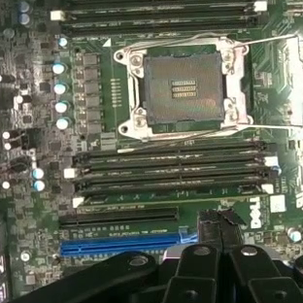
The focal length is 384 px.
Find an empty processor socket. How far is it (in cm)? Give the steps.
Location: (182, 88)
Opposite edges: (128, 91), (240, 85)
Span in pixels = sqrt((240 - 128)^2 + (91 - 85)^2) = 112 px
Actual span: about 8.5 cm
Depth = focal length * actual span / span in pixels = 384 * 8.5 / 112 = 29.1 cm
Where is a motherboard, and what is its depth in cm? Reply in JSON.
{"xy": [182, 110], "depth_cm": 29.2}
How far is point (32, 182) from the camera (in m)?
0.289
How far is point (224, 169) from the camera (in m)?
0.294
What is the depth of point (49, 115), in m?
0.289
